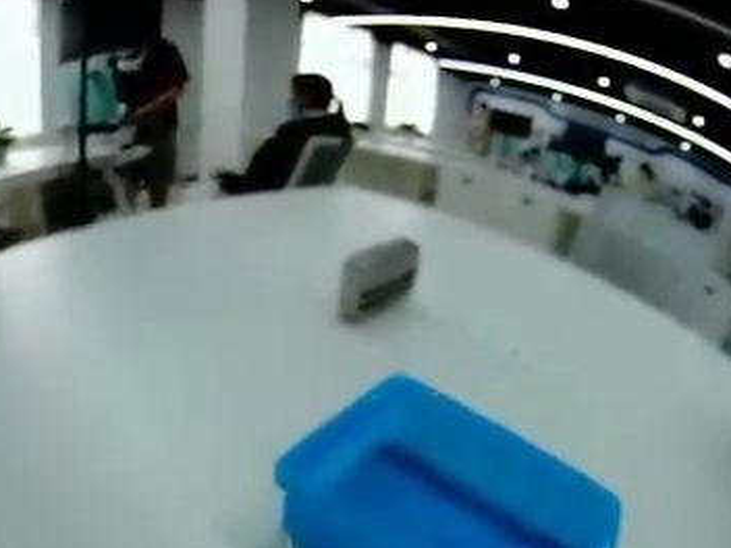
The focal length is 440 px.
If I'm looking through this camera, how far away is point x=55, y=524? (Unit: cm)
16.8 cm
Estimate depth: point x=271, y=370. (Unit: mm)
348 mm
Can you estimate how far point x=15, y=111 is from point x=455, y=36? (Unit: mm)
4769 mm
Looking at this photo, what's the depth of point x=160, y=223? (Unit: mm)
708 mm
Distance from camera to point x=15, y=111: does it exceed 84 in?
yep
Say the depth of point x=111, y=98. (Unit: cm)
145.8 cm
